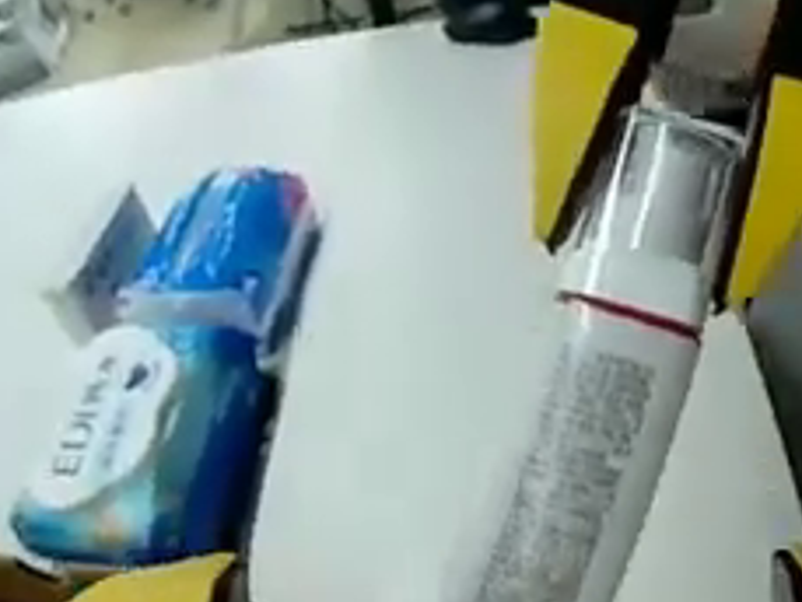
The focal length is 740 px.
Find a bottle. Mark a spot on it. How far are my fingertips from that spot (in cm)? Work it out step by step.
Where the fingertips would meet: at (481, 525), depth ≈ 12.4 cm
Bottle: at (541, 568), depth ≈ 11.7 cm
Forward = object depth − fingertip depth = 11.7 − 12.4 = -0.7 cm
Right of the fingertips ≈ 1.0 cm
Down from the fingertips ≈ 0.6 cm
Distance = √(forward² + right² + down²) = √((-0.7)² + 1.0² + 0.6²) = 1.4 cm
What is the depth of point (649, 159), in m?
0.14
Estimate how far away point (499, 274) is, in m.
0.46
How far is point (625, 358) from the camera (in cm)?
12.5
